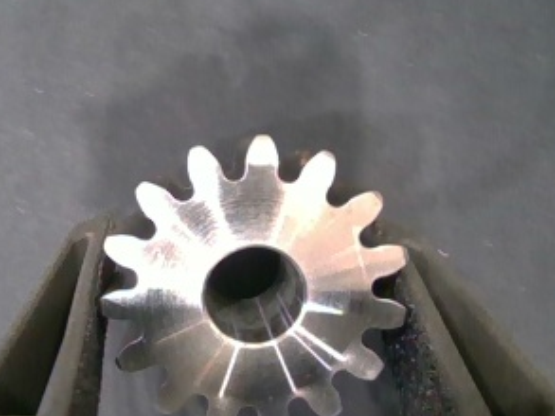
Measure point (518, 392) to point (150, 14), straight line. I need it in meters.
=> Estimated: 0.101 meters.
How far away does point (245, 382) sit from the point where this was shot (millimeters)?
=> It's about 100 millimeters away.
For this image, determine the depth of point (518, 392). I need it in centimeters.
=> 8.7 centimeters.
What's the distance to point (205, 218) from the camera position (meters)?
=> Maybe 0.102 meters.
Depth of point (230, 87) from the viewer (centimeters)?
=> The depth is 13.7 centimeters.
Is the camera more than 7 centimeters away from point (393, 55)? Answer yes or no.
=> yes
